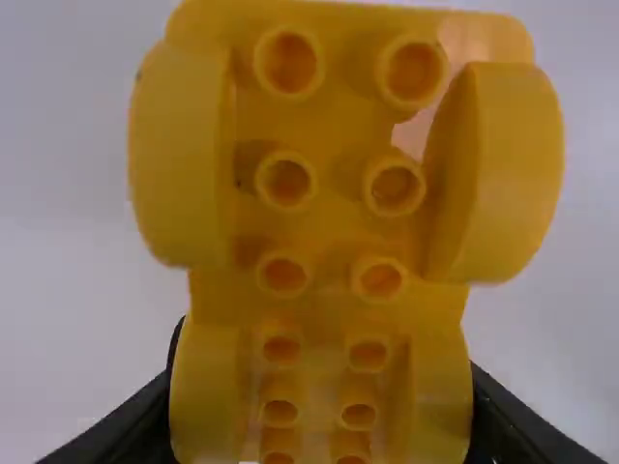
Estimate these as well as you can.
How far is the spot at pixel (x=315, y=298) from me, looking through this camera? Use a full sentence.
The camera sees the spot at pixel (x=315, y=298) at a depth of 7.0 centimetres.
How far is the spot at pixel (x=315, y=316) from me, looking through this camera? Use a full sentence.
The camera sees the spot at pixel (x=315, y=316) at a depth of 7.2 centimetres.
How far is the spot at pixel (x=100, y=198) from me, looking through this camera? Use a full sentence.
The camera sees the spot at pixel (x=100, y=198) at a depth of 16.9 centimetres.
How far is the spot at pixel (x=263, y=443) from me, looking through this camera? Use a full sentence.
The camera sees the spot at pixel (x=263, y=443) at a depth of 8.3 centimetres.
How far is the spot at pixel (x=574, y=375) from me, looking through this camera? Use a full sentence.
The camera sees the spot at pixel (x=574, y=375) at a depth of 22.6 centimetres.
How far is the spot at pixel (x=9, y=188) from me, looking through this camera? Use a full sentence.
The camera sees the spot at pixel (x=9, y=188) at a depth of 16.6 centimetres.
